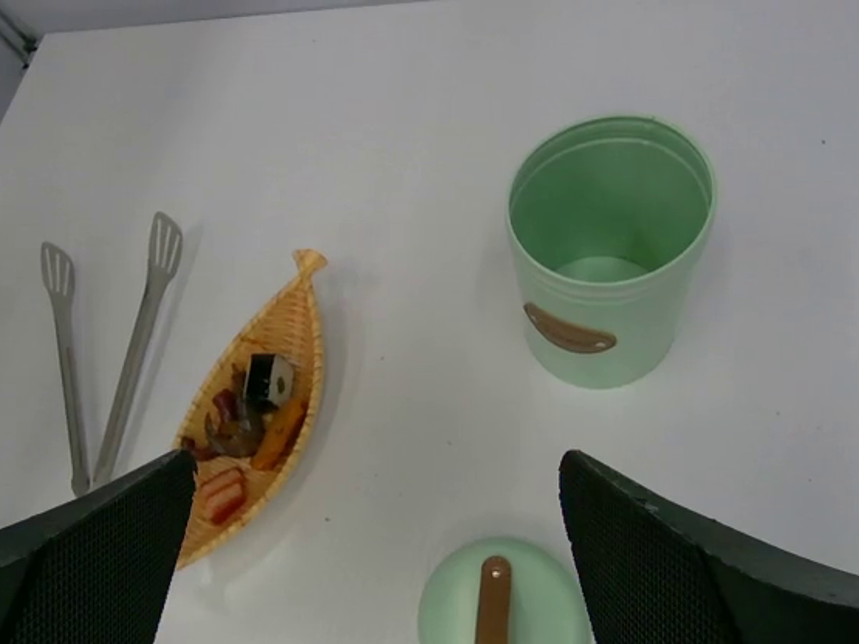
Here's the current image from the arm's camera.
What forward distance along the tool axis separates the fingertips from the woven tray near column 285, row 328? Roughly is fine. 0.27 metres
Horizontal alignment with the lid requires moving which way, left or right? right
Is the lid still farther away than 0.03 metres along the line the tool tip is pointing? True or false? true
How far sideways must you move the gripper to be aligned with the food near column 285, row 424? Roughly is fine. left by 0.07 metres
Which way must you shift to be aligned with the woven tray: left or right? left
